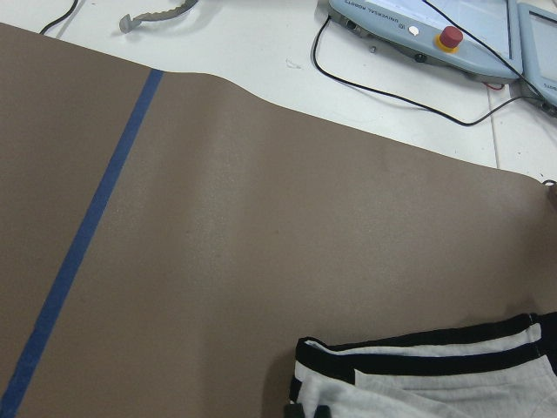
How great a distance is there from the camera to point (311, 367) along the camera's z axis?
0.768 feet

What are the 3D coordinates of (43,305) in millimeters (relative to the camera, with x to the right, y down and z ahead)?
(-135, 54, 232)

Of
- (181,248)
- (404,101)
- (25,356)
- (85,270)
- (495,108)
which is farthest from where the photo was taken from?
(495,108)

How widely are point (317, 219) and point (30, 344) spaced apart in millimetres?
195

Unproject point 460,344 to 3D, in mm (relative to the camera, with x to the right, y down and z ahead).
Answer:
(124, 90, 275)

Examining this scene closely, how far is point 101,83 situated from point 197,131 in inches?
3.26

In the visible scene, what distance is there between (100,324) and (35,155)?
0.411 feet

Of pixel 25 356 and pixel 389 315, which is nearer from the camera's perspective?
pixel 25 356

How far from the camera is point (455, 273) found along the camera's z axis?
0.309 m

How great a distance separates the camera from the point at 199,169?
0.973 feet

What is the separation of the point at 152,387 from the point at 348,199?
0.616 feet

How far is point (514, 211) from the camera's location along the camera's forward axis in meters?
0.352

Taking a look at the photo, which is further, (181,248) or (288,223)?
(288,223)

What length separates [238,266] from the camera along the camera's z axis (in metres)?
0.270

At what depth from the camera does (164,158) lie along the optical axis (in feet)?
0.963

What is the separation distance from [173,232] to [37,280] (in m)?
0.083

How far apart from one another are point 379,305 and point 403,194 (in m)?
0.098

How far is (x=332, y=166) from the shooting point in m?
0.327

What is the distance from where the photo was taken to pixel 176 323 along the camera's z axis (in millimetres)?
244

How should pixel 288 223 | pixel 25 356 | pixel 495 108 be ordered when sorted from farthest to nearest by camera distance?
pixel 495 108 → pixel 288 223 → pixel 25 356

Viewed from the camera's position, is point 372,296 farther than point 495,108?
No

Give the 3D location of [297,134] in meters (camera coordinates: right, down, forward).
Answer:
(0.015, -0.063, 0.333)

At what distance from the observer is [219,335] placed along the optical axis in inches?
9.74
